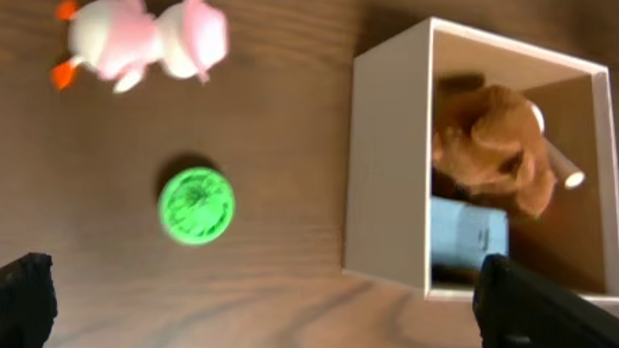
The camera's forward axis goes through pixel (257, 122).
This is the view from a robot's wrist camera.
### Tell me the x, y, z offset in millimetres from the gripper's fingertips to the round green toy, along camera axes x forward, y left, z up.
(213, 43, -21)

